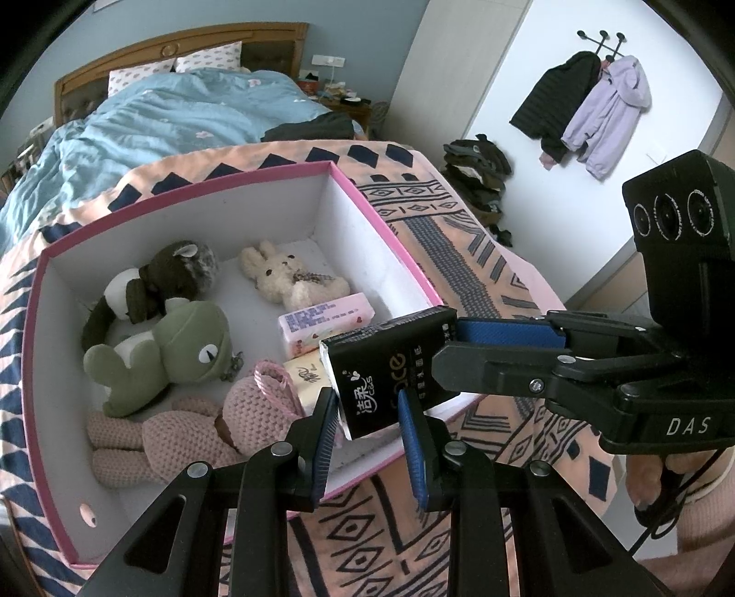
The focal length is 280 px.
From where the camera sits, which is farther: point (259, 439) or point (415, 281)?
point (415, 281)

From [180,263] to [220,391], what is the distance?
11.1cm

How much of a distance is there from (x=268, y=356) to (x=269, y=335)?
21 mm

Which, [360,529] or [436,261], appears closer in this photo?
[360,529]

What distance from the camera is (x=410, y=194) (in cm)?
42.9

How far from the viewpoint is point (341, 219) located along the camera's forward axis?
0.827 feet

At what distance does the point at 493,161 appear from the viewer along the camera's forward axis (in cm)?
121.2

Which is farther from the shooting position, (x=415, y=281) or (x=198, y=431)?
(x=415, y=281)

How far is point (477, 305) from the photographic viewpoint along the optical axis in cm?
34.1

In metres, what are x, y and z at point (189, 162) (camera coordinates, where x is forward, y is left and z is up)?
(0.327, 0.285, 0.255)

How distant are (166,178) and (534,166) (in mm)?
1600

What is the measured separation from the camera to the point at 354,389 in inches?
4.54

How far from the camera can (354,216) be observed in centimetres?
23.2

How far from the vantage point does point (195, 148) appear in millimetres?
570

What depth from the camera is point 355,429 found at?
117mm

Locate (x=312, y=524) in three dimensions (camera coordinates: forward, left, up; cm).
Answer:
(17.9, 4.5, -15.9)

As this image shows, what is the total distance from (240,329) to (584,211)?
1.51m

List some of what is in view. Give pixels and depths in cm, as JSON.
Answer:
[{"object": "rumpled light blue duvet", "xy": [175, 120], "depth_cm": 65.0}, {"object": "glossy black rectangular tissue pack", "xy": [388, 368], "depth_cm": 12.0}, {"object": "big white eye", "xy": [206, 353], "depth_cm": 17.6}]
